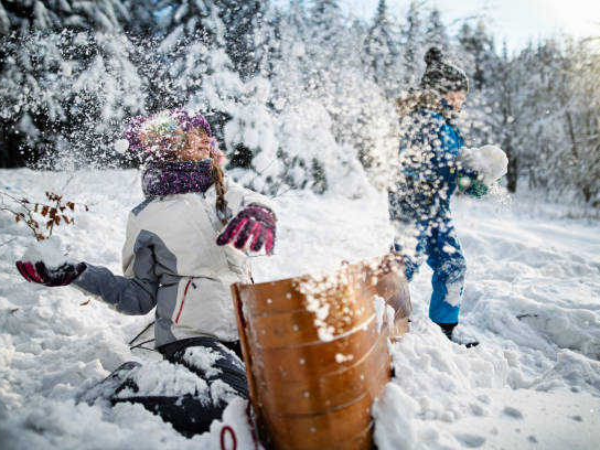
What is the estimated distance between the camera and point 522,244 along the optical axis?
17.3ft

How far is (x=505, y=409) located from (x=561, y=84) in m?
21.0

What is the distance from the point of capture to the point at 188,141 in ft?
6.53

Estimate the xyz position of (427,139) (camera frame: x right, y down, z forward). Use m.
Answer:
(0.98, -0.65, 2.38)

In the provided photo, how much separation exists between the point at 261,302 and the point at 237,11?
24.8ft

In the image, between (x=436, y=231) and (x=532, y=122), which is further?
(x=532, y=122)

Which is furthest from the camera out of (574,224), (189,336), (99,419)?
(574,224)

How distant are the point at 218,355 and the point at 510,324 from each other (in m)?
2.67

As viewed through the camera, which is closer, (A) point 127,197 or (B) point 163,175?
(B) point 163,175

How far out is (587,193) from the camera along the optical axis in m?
10.0

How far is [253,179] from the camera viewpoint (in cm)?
617

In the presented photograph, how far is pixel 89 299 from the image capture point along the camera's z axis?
9.69ft

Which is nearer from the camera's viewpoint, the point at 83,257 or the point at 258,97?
the point at 83,257

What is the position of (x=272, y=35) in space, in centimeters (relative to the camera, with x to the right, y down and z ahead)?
(-58, -411, 687)

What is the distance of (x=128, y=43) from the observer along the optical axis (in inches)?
275

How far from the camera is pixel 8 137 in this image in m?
7.75

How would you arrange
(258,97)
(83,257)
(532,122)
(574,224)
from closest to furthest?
(83,257) → (258,97) → (574,224) → (532,122)

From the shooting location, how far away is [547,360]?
233 centimetres

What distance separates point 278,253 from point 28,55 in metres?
6.53

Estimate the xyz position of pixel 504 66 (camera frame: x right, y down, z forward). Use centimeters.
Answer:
(1290, -996, 1944)

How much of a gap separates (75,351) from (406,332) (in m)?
2.30

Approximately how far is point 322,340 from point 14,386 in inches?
79.0

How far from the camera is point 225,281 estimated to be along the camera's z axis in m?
1.90
